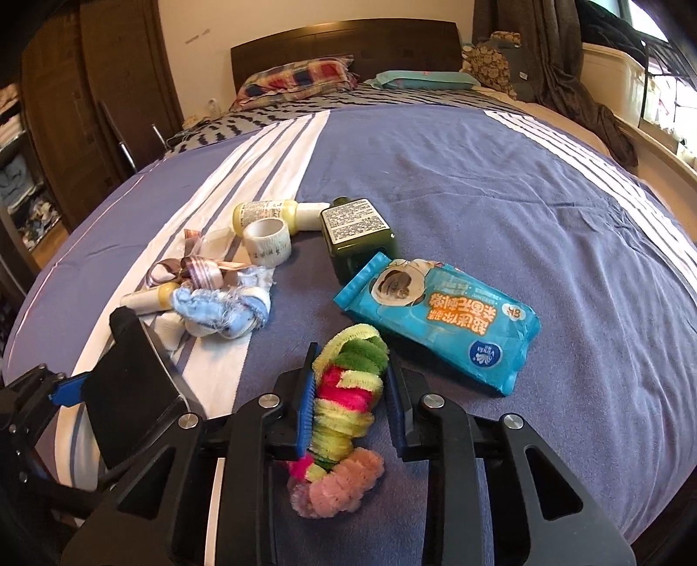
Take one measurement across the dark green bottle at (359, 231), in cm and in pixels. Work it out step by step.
True span ≈ 4.1 cm
Endpoints: (327, 248), (384, 219)
Span in pixels = √((384 − 327)² + (248 − 219)²) = 64 px
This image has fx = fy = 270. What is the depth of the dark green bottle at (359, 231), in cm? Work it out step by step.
Depth = focal length × true span ÷ span in pixels = 270 × 4.1 ÷ 64 = 17.3 cm
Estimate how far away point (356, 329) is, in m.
0.109
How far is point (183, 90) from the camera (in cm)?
135.3
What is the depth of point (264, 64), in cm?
123.1
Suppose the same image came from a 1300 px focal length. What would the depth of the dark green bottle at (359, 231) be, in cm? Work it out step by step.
Depth = focal length × true span ÷ span in pixels = 1300 × 4.1 ÷ 64 = 83.3 cm
